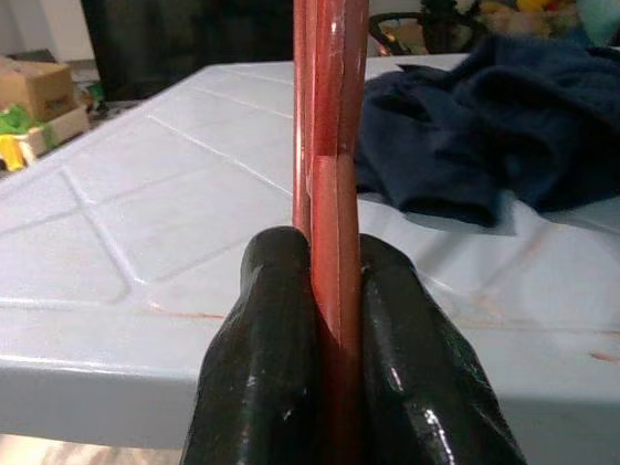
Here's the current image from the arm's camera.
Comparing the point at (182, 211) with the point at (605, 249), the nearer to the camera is the point at (605, 249).
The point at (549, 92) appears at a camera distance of 9.3 inches.
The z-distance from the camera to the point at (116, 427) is 6.6 inches.
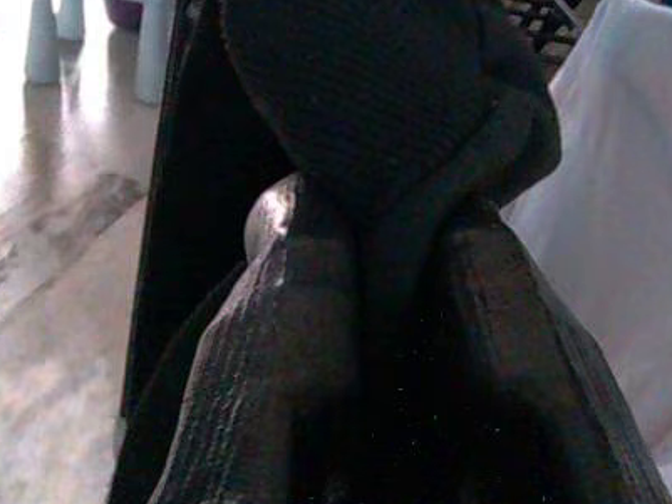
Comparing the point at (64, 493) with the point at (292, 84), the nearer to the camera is the point at (292, 84).
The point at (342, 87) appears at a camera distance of 2.9 inches.
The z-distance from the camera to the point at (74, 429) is 35.3 inches.
